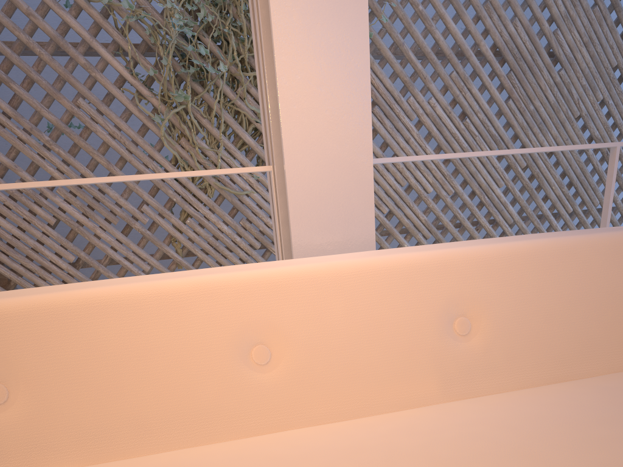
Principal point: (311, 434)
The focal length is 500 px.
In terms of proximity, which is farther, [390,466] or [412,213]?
[412,213]

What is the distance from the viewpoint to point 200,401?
19.0 inches

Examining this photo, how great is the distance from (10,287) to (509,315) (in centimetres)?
219

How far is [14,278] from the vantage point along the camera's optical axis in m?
2.04

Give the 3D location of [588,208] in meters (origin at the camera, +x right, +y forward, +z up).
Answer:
(1.63, 2.94, 1.33)

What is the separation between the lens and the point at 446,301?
53cm

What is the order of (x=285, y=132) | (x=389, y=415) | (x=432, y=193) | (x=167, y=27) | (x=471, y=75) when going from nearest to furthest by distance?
(x=389, y=415), (x=285, y=132), (x=167, y=27), (x=471, y=75), (x=432, y=193)

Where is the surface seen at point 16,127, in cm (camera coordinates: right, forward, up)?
(-111, 188, 115)

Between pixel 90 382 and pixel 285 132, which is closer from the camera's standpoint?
pixel 90 382

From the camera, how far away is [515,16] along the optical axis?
95.0 inches

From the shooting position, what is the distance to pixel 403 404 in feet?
1.73

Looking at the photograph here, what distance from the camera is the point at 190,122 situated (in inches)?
80.8

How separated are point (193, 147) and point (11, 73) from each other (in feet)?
5.89

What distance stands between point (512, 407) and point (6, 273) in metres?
2.19

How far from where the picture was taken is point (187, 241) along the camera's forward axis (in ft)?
7.28

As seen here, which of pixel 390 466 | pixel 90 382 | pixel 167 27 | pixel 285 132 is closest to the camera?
pixel 390 466

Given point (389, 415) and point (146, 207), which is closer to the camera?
point (389, 415)

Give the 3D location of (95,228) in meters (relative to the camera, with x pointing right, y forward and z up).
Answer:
(-0.90, 2.08, 0.86)

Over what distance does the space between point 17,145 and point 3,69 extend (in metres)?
0.26

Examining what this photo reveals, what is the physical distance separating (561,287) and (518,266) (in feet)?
0.19

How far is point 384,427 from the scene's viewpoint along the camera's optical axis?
1.52ft

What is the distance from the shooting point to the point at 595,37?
8.45 feet

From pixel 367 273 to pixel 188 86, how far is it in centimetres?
199
